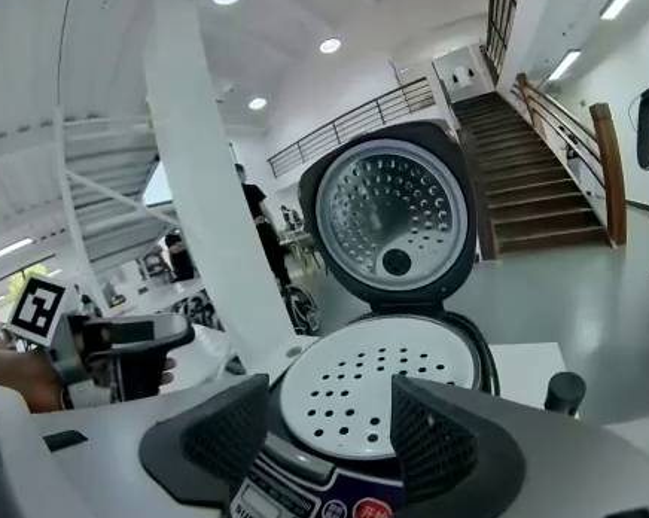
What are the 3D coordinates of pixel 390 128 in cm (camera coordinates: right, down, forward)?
(8.3, -16.5, 25.6)

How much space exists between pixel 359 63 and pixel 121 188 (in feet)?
19.695

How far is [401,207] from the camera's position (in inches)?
12.17

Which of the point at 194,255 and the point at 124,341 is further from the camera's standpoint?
the point at 194,255

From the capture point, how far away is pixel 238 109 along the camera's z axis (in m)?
5.697

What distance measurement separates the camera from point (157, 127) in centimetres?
81.4

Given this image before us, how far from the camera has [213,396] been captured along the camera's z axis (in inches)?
2.49

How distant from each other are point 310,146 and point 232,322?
6.272 m

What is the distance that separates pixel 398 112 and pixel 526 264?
4962mm

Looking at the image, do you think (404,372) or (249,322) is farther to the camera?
(249,322)

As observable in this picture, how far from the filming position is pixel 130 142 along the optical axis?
874 mm

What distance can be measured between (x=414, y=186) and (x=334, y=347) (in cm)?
26.8

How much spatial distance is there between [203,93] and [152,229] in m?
0.894

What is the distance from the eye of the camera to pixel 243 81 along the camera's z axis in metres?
4.855

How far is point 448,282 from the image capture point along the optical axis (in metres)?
0.302

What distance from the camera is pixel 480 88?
151.49 inches

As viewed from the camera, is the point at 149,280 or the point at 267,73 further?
the point at 267,73

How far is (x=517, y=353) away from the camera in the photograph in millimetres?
374

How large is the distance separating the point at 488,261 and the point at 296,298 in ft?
6.167

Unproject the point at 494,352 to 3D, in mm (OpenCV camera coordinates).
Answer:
(384, 206, 409)

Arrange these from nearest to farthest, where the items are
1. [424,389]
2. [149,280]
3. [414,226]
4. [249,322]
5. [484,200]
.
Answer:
[424,389]
[414,226]
[249,322]
[484,200]
[149,280]

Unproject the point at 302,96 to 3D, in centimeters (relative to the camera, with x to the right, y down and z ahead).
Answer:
(-59.6, -454.5, 550.6)

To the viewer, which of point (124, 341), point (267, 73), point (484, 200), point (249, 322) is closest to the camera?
point (124, 341)
